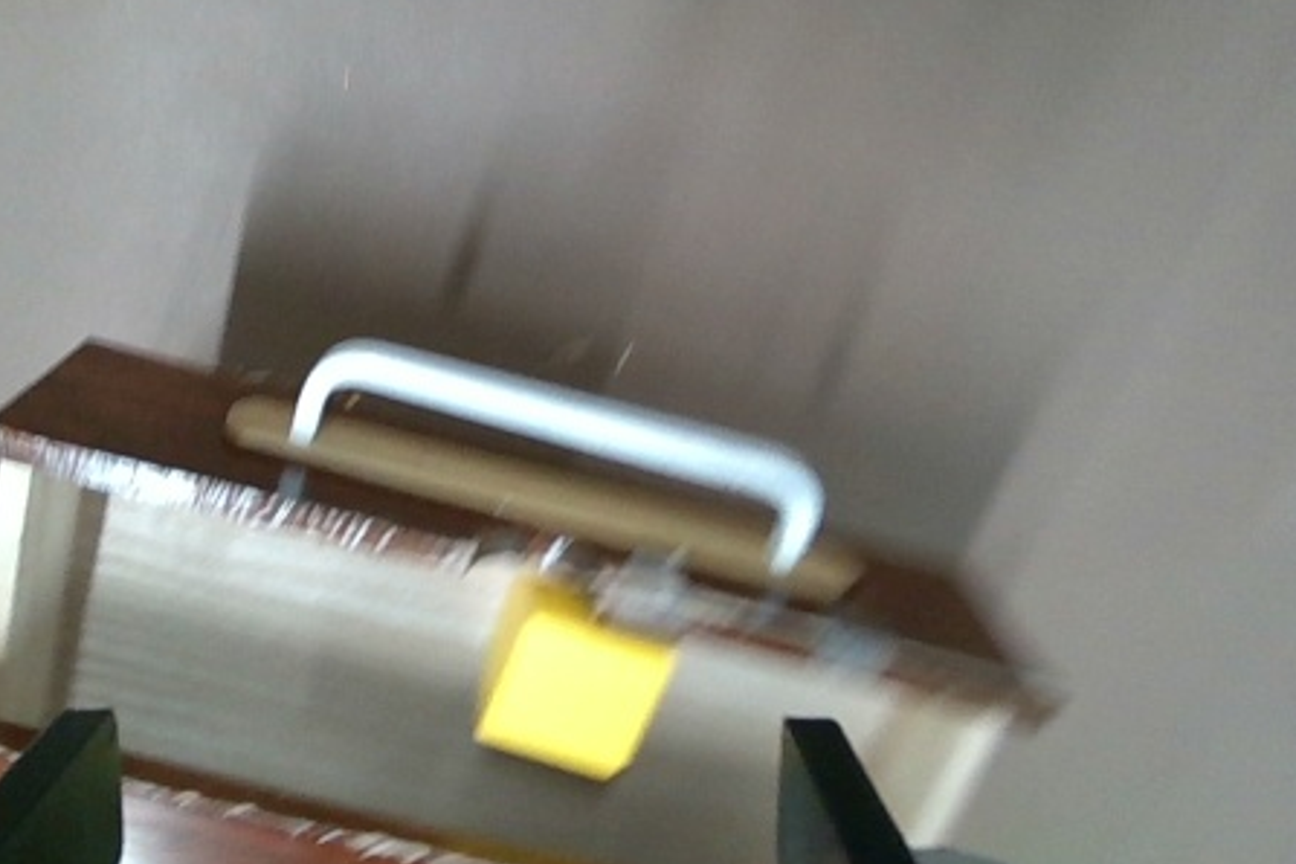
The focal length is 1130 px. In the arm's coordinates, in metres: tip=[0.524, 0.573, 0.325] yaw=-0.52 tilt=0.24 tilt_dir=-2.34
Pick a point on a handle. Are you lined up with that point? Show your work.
Handle: at (674, 447)
Where the gripper would land: (547, 209)
Offset right in the image ~ 0.044 m
Offset up in the image ~ -0.038 m
Image right, in the arm's axes = (cos(yaw), sin(yaw)) = (cos(-0.52), sin(-0.52)) = (0.868, -0.497)
Image up, in the arm's axes = (-sin(yaw), cos(yaw)) = (0.497, 0.868)
Move = offset right * image right + offset up * image up = 0.044 * (0.868, -0.497) + (-0.038) * (0.497, 0.868) = (0.019, -0.055) m
Target = tip + move = (0.524, 0.573) + (0.019, -0.055) = (0.543, 0.518) m
Length of the move = sqrt(0.019**2 + (-0.055)**2) = 0.058 m
Lined up (within 0.02 m)? 0.058 >= 0.02, so no
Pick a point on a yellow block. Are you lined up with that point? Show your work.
Yellow block: at (575, 682)
Where the gripper would land: (547, 209)
Offset right in the image ~ 0.015 m
Offset up in the image ~ -0.108 m
Image right, in the arm's axes = (cos(yaw), sin(yaw)) = (cos(-0.52), sin(-0.52)) = (0.868, -0.497)
Image up, in the arm's axes = (-sin(yaw), cos(yaw)) = (0.497, 0.868)
Move = offset right * image right + offset up * image up = 0.015 * (0.868, -0.497) + (-0.108) * (0.497, 0.868) = (-0.041, -0.101) m
Target = tip + move = (0.524, 0.573) + (-0.041, -0.101) = (0.483, 0.472) m
Length of the move = sqrt((-0.041)**2 + (-0.101)**2) = 0.109 m
Lined up (within 0.02 m)? 0.109 >= 0.02, so no
